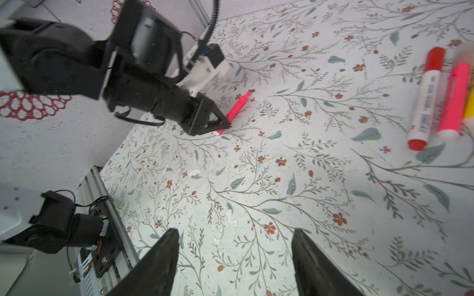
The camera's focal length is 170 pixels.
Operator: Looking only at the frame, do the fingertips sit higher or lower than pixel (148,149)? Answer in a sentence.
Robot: In the frame, the fingertips appear lower than pixel (148,149).
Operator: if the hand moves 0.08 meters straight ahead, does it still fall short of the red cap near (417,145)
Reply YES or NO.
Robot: YES
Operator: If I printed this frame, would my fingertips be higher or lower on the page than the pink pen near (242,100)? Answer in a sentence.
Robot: In the frame, the fingertips appear lower than the pink pen near (242,100).
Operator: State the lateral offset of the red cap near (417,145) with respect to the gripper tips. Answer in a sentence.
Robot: The left/right displacement of the red cap near (417,145) relative to the tool tip is 0.213 meters right.
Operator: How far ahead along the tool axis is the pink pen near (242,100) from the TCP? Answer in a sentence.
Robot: Projected onto the approach axis, the distance from the fingertips to the pink pen near (242,100) comes to 0.299 meters.
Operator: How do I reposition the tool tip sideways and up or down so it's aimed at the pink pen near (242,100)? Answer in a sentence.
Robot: In the plane normal to the approach direction, the tool must move to align with the pink pen near (242,100) by 0.020 meters right and 0.005 meters up.
